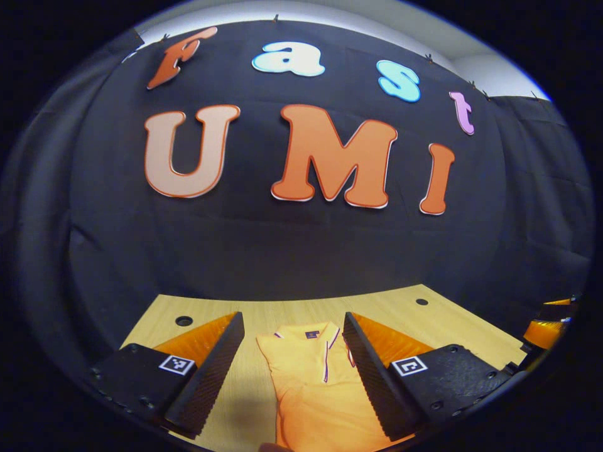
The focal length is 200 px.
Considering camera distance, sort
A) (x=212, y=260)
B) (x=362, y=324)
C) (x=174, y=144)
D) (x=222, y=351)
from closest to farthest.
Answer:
(x=222, y=351) < (x=362, y=324) < (x=174, y=144) < (x=212, y=260)

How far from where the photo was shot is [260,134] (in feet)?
1.466

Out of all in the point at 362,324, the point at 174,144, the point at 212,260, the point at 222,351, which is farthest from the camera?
the point at 212,260

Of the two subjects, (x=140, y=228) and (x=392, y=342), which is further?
(x=140, y=228)

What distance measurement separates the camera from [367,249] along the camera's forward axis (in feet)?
1.985

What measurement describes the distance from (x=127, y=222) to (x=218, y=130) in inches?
16.08

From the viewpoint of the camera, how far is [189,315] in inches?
17.32

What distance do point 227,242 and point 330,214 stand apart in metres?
0.297

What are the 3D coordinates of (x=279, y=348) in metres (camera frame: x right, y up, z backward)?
(-0.044, -0.304, -0.361)

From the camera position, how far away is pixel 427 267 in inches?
24.73

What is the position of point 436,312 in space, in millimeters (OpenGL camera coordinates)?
(415, -293, -457)

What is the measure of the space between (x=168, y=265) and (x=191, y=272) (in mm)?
81

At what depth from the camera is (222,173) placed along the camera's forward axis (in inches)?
18.00

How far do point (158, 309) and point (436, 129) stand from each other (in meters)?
1.096

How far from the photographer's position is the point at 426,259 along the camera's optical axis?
622 mm

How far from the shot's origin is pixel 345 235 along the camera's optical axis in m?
0.578

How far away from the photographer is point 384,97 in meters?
0.444

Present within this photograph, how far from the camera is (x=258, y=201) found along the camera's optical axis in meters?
0.506

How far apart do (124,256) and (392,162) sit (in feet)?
2.941

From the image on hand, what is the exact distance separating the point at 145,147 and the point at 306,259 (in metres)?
0.596

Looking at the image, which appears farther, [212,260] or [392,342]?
[212,260]

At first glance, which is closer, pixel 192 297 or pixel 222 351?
pixel 222 351

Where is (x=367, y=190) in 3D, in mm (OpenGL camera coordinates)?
(183, 111, -527)
